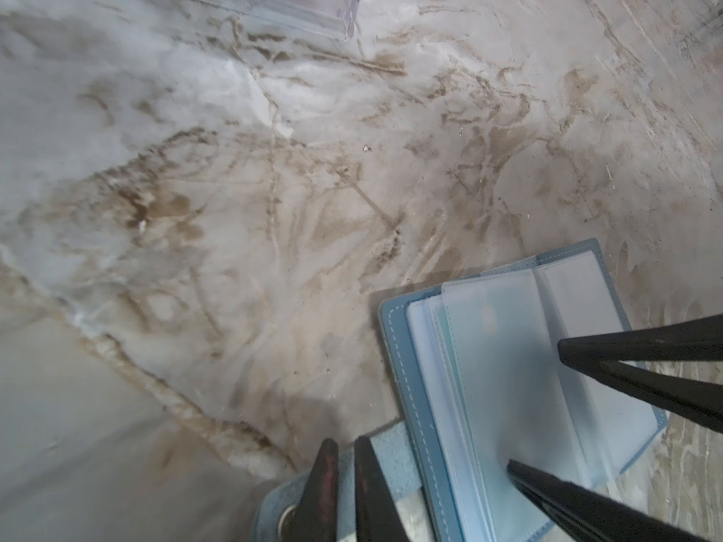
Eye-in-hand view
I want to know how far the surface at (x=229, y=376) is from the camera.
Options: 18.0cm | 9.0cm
9.0cm
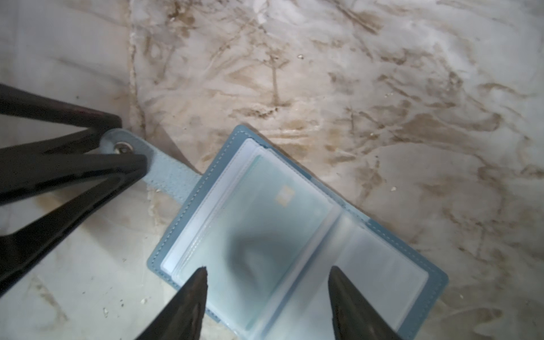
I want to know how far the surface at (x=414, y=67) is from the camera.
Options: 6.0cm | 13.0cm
13.0cm
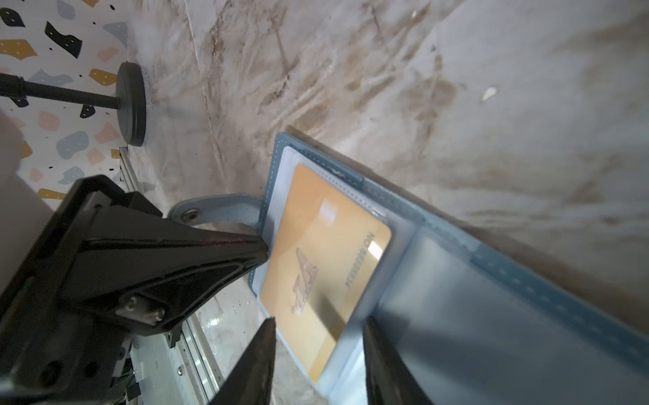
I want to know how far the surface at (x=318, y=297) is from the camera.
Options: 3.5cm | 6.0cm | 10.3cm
10.3cm
